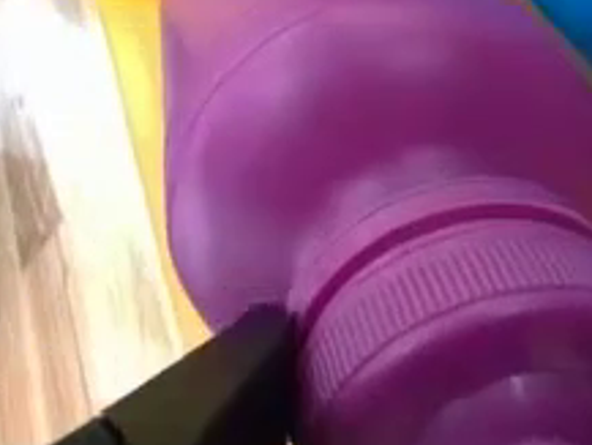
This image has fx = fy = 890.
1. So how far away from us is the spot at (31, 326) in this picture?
40.4 cm.
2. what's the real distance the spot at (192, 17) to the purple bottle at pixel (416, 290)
8.3 cm.
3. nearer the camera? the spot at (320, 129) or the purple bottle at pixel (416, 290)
The purple bottle at pixel (416, 290).
